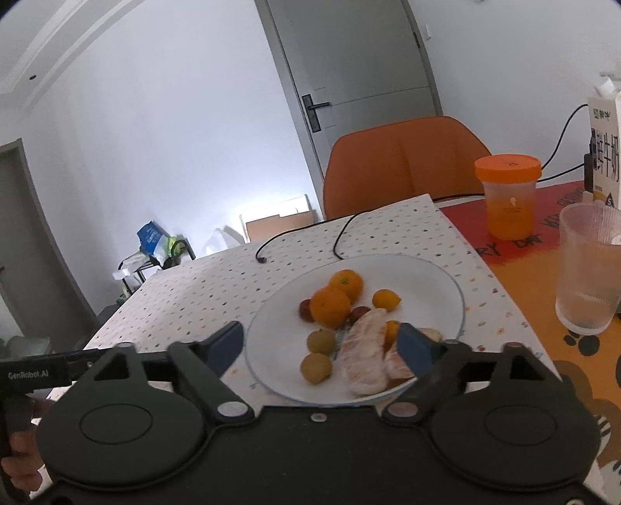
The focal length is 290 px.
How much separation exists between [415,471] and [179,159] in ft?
6.638

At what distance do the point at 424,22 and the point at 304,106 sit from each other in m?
0.872

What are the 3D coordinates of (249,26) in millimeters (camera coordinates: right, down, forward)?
(-420, -1383, 1293)

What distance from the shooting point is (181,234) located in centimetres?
193.3

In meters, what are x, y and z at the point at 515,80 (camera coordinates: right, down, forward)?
(0.669, -0.602, 0.678)

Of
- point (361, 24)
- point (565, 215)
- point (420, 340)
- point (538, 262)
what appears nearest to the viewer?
point (420, 340)

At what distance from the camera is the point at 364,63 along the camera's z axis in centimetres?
137.7

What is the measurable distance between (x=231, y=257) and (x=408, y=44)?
1.596m

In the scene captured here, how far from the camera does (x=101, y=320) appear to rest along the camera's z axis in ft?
7.061

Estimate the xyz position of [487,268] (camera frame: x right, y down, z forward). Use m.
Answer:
(0.197, 0.012, 0.300)

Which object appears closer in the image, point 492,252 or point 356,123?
point 492,252

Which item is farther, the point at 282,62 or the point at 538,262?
the point at 282,62

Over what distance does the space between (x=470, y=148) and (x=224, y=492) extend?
0.780 meters

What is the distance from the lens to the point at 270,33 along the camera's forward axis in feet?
4.282

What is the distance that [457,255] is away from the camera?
1.135 ft

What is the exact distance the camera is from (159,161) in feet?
5.556

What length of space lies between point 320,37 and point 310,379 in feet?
5.744

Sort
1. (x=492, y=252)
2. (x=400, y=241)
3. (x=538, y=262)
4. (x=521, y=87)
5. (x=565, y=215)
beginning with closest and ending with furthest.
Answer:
(x=565, y=215), (x=538, y=262), (x=492, y=252), (x=400, y=241), (x=521, y=87)

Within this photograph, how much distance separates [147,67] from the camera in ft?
4.537

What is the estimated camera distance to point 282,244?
0.563 meters

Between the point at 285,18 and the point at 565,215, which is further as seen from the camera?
the point at 285,18

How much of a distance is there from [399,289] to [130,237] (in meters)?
2.299

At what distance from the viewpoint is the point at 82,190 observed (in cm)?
177.1
